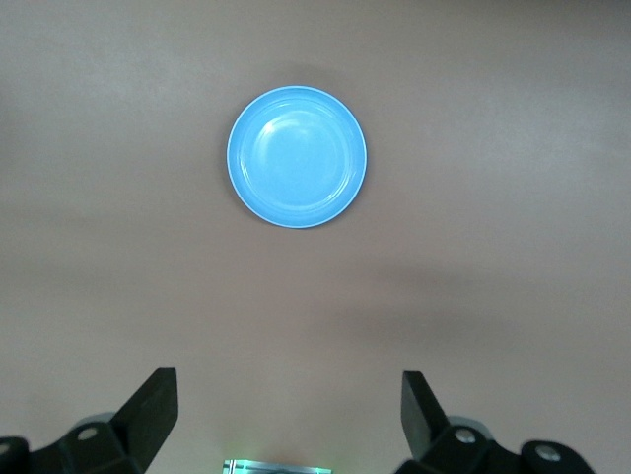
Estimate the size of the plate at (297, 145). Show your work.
True size ≈ 20.1 cm
Opposite edges: (296, 86), (296, 227)
Apparent size = 227 − 86 = 141 px
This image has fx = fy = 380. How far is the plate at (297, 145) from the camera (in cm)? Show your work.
Distance from the camera = focal length × true size / apparent size = 380 × 20.1 / 141 = 54.2 cm
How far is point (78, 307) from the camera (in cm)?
59.6
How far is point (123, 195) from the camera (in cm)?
56.5
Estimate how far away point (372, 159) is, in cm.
57.6
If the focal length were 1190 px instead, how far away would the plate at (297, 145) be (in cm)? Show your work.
Distance from the camera = focal length × true size / apparent size = 1190 × 20.1 / 141 = 169.6 cm
